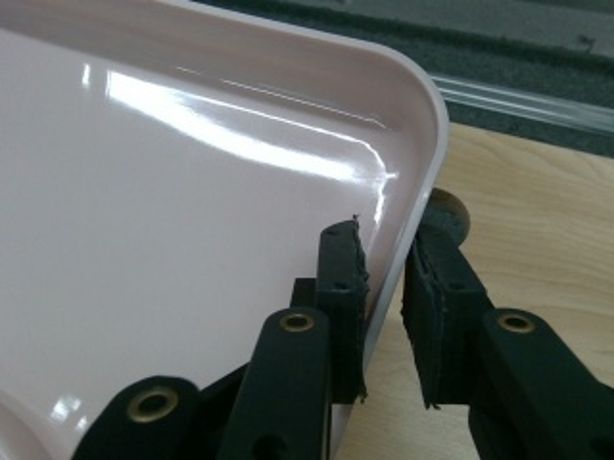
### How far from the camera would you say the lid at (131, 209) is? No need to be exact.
6 inches

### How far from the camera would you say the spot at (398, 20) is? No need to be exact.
50 inches

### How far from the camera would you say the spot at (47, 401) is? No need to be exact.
5 inches

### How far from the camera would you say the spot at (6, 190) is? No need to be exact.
7 inches

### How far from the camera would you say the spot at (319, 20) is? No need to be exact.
52 inches

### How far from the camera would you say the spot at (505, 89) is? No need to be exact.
43 inches

